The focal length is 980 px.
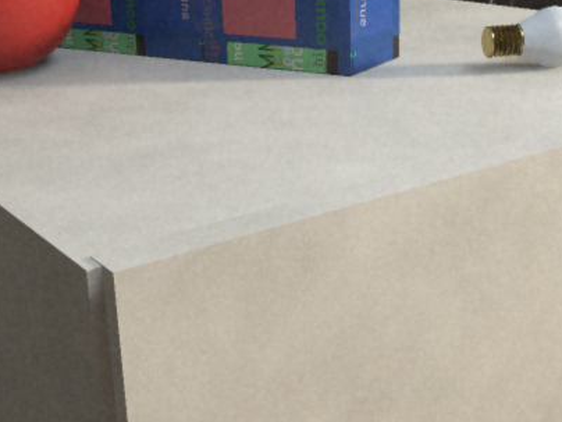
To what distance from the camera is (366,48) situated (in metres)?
0.375

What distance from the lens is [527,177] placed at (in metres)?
0.270

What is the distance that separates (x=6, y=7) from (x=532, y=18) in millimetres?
196

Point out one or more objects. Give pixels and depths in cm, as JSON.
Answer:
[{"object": "box", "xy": [241, 10], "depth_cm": 38.8}, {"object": "bulb", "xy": [539, 38], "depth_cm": 35.9}]

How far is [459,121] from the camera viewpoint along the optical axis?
0.998 feet

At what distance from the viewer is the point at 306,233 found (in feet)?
0.753

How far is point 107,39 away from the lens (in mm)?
433

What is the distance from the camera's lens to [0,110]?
1.120 feet

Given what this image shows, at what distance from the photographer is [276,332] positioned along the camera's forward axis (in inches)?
9.14

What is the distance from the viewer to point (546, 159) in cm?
27.2

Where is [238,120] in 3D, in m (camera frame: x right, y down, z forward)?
(-0.014, -0.029, 0.316)

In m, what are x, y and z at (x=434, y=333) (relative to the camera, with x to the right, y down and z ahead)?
(0.041, 0.032, 0.264)
